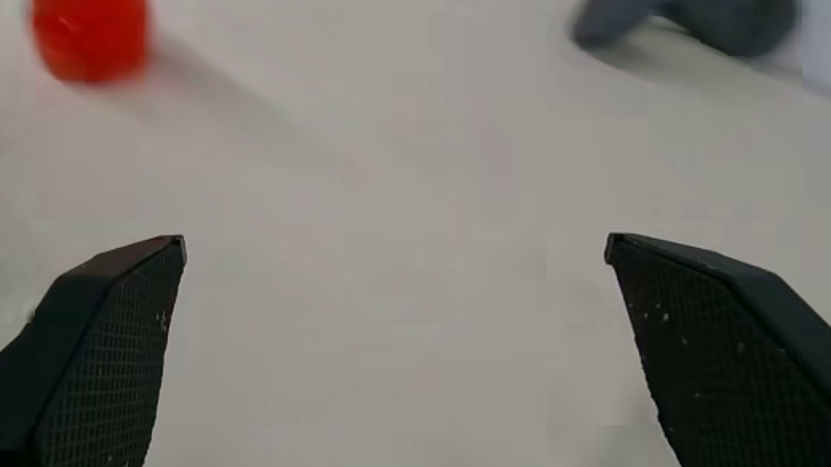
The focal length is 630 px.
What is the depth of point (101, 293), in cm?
7.1
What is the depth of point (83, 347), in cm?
6.4
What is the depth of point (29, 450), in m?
0.055
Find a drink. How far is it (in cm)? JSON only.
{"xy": [74, 43], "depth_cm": 30.8}
